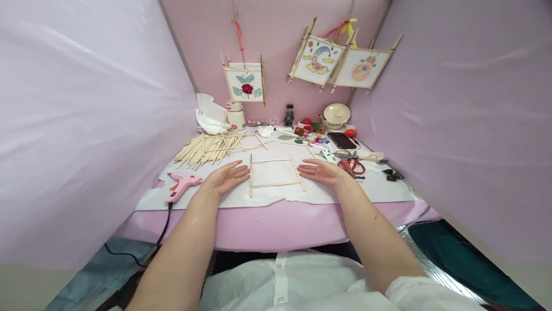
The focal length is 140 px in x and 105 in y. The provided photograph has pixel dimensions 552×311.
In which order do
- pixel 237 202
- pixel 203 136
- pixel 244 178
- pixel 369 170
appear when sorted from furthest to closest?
pixel 203 136 > pixel 369 170 > pixel 244 178 > pixel 237 202

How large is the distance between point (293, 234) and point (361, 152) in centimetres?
48.2

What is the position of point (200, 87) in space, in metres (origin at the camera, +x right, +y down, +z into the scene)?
(-0.357, -0.428, 0.692)

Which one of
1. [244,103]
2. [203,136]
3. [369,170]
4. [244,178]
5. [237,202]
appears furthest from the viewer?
[244,103]

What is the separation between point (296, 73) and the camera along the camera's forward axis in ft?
1.768

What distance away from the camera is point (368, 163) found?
53.2 centimetres

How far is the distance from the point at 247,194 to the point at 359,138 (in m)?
0.625

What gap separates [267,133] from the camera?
2.319 ft

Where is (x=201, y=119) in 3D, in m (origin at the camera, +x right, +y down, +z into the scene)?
(-0.351, -0.228, 0.688)

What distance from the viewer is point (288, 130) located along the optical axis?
30.45 inches

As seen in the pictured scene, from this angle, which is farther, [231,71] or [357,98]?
[357,98]

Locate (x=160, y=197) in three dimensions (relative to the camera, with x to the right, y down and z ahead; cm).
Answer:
(-32.1, 15.6, 40.8)

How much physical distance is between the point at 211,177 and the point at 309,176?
28.0 centimetres

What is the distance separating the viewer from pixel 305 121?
0.804m

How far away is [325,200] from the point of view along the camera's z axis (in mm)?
398

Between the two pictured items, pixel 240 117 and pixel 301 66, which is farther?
pixel 240 117

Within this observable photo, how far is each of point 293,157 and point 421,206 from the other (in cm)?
44.2

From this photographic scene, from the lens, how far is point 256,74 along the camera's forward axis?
533mm

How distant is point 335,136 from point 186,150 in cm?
71.8

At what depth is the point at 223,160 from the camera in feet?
1.790

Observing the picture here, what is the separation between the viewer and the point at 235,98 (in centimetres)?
59.6

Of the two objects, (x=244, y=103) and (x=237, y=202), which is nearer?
(x=237, y=202)

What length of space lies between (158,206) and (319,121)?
86.1 centimetres
